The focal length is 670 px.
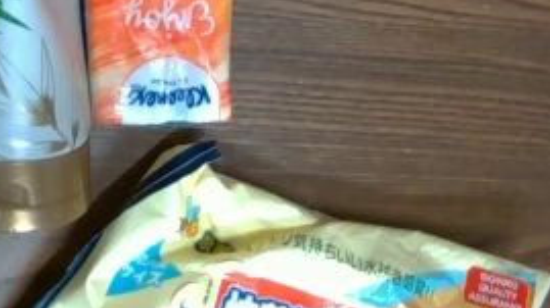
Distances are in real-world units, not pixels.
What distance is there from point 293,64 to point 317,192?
0.212 ft

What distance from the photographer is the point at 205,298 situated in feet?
0.884

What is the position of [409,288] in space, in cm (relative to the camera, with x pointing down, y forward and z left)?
(5.9, 29.7, -5.8)

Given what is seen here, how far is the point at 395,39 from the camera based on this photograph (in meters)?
0.284

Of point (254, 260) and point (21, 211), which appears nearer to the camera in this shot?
point (21, 211)

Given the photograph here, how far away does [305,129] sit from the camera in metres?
0.291

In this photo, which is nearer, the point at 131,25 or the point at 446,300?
the point at 131,25

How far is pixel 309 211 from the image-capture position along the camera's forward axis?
0.976ft

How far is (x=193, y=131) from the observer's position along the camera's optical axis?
27.6 cm

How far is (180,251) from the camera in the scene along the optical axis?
0.911 feet

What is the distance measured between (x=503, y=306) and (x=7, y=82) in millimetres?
235

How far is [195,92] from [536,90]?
6.73 inches

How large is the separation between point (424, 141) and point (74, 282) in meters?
0.166

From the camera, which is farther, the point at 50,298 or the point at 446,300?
the point at 446,300

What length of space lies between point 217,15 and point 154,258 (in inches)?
4.23

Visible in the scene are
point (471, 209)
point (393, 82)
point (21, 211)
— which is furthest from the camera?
point (471, 209)

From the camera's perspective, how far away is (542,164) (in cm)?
33.8

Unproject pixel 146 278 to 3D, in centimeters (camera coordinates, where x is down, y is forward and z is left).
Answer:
(5.0, 26.8, 5.2)

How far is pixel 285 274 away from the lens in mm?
281

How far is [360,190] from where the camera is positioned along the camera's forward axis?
12.35 inches

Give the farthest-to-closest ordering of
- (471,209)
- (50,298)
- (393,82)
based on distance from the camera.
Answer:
1. (471,209)
2. (393,82)
3. (50,298)

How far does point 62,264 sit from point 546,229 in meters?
0.245

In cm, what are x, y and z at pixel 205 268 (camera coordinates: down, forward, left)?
(4.6, 27.2, 2.9)
